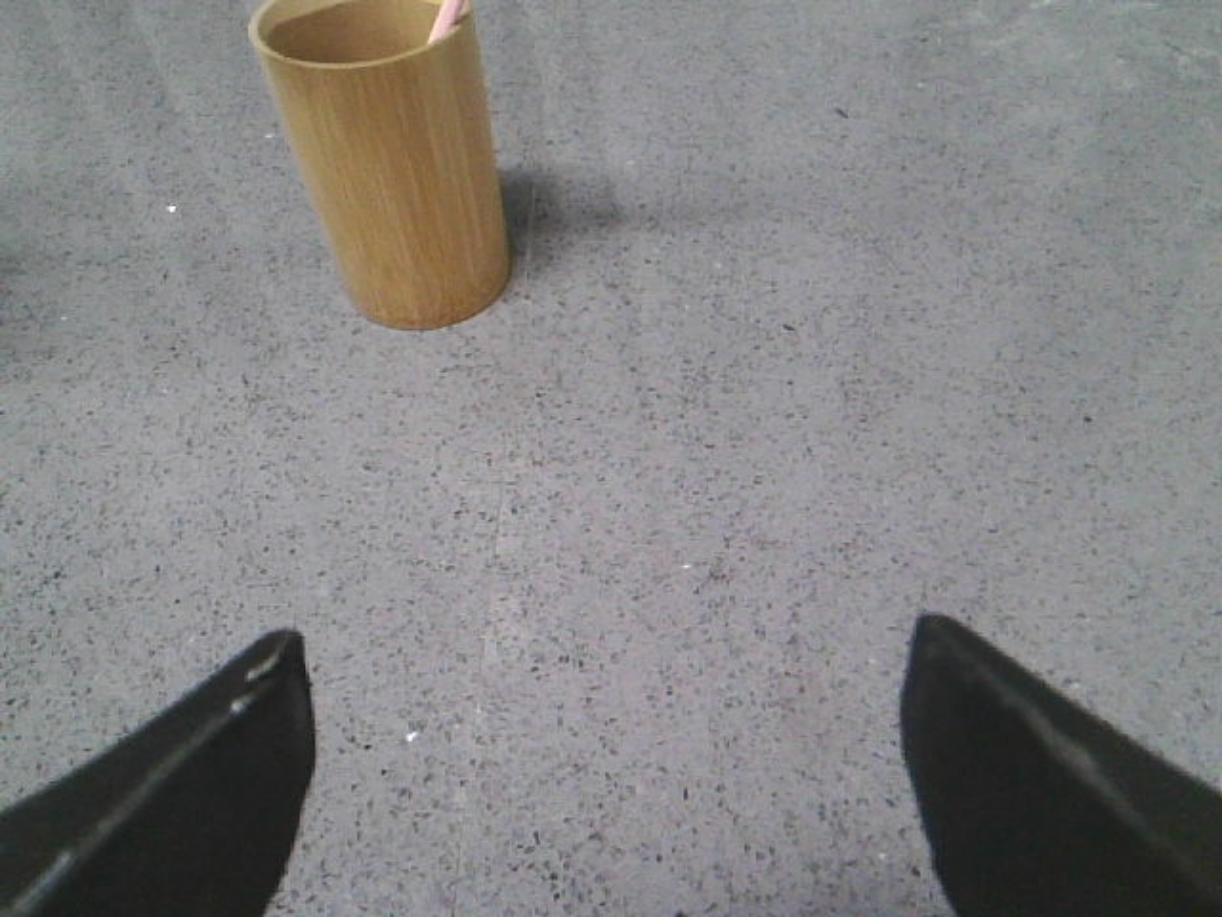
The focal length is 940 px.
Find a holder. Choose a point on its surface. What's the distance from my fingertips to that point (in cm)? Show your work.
Where the fingertips would meet: pixel (628, 694), depth ≈ 11.7 cm
Holder: pixel (386, 167), depth ≈ 36.3 cm
Forward = object depth − fingertip depth = 36.3 − 11.7 = 24.6 cm
Right of the fingertips ≈ -8.7 cm
Down from the fingertips ≈ -13.5 cm
Straight-line distance = √(forward² + right² + down²) = √(24.6² + (-8.7)² + (-13.5)²) = 29.4 cm
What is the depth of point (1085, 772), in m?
0.08
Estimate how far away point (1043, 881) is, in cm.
8.4
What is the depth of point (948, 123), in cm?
52.0
